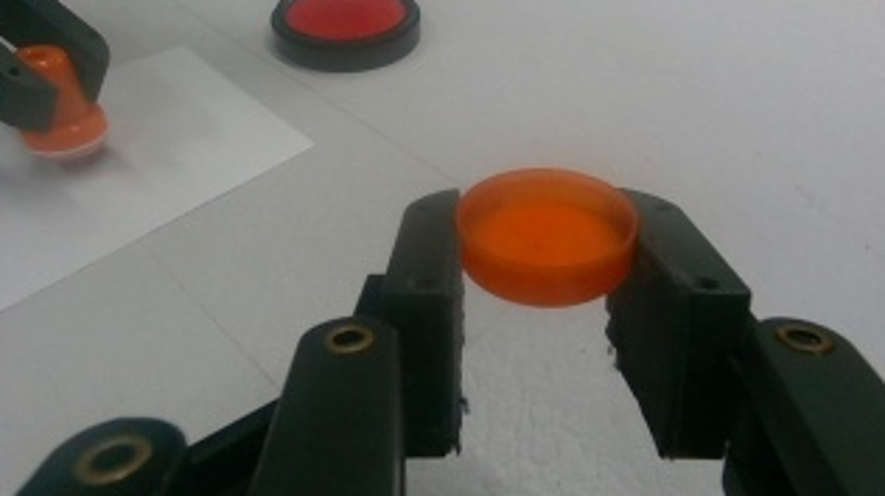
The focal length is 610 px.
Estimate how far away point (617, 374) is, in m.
0.166
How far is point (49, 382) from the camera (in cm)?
15.7
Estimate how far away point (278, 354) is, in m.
0.166
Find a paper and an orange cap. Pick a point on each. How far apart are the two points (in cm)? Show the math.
Paper: at (7, 217), depth ≈ 19.8 cm
Orange cap: at (74, 138), depth ≈ 20.2 cm
Difference in the image plane ≈ 3.3 cm
Depth difference = 20.2 - 19.8 = 0.4 cm
Total distance = √(difference in the image plane² + depth difference²) = √(3.3² + 0.4²) = 3.3 cm
